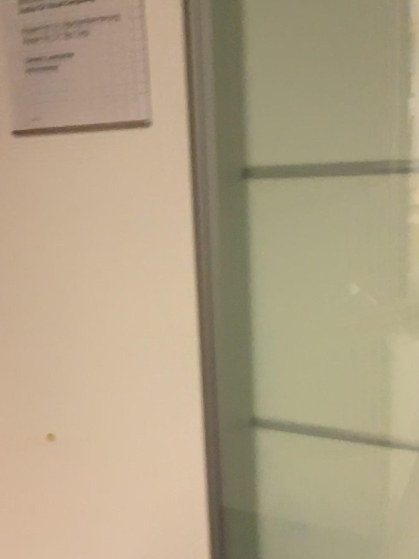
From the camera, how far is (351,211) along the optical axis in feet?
2.78

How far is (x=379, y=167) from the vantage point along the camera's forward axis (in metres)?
0.82

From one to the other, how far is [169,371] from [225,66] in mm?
398

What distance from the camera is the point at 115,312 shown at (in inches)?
35.2

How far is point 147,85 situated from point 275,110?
0.54ft

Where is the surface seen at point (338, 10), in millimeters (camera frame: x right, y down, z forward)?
(154, -320, 807)

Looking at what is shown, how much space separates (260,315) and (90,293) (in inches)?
9.1

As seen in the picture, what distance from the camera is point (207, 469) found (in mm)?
873

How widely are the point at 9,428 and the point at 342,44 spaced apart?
72 centimetres

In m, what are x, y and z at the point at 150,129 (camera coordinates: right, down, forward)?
(-0.07, -0.18, 0.83)

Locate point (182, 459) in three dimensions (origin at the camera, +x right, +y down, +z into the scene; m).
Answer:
(-0.04, 0.24, 0.89)

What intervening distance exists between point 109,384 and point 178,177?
1.00 ft

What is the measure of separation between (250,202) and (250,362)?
211 mm

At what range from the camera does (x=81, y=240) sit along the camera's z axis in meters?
0.90

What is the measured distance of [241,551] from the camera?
95 centimetres

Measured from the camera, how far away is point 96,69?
84 centimetres

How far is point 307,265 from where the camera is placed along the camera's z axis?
0.88m

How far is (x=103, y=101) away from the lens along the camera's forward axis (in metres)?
0.84
